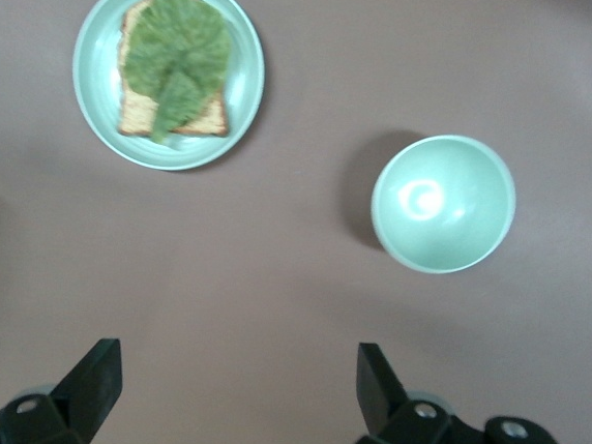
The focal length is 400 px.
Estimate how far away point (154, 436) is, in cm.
49.6
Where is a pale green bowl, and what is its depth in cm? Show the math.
Pixel: (444, 193)
Opposite edges: (372, 204), (514, 204)
Span in pixels = 514 − 372 = 142 px
Physical span ≈ 13.9 cm
Depth = focal length × physical span / span in pixels = 400 × 13.9 / 142 = 39.2 cm
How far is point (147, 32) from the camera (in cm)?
40.2
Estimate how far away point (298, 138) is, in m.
0.440
